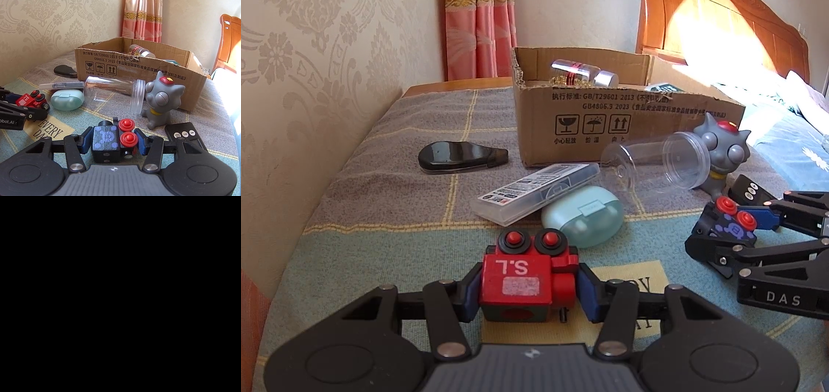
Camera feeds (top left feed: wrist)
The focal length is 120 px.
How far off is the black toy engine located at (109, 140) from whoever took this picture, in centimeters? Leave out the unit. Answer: 11.3
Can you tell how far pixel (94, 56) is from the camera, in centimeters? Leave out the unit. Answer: 22.7
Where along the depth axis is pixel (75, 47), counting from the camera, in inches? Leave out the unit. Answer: 20.3
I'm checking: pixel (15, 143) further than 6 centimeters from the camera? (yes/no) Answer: yes
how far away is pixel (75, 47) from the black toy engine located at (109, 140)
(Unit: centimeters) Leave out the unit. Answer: 52.2
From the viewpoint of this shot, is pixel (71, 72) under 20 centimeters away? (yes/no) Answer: no
